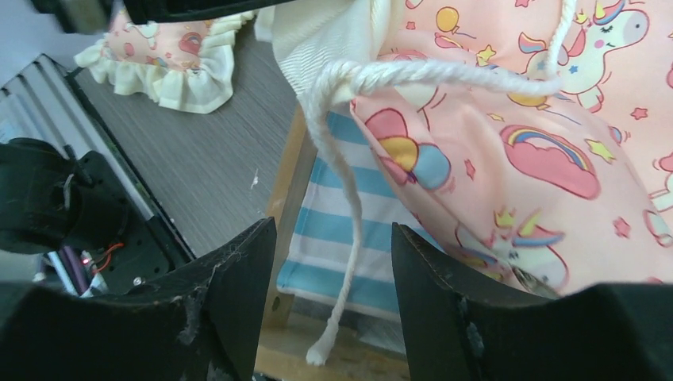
With respect to the gripper, is the mattress seen at column 314, row 266 located on the left or on the right? left
What forward advance puts the fingertips level with the mattress seen at column 314, row 266 in millimetres? Just the number. 26
